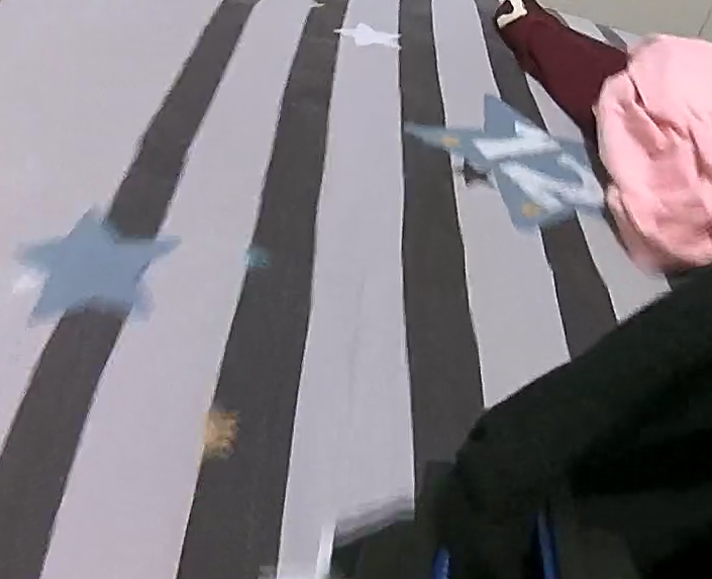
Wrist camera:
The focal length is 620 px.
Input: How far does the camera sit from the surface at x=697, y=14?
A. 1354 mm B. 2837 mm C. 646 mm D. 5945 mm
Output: A
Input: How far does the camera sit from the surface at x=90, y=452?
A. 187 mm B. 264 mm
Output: B
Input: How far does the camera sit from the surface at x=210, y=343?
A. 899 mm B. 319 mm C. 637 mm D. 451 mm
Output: B
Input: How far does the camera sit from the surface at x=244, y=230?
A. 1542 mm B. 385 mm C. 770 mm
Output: B
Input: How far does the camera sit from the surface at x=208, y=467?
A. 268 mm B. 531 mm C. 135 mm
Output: A
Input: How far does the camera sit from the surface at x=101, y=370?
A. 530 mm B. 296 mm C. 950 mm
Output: B
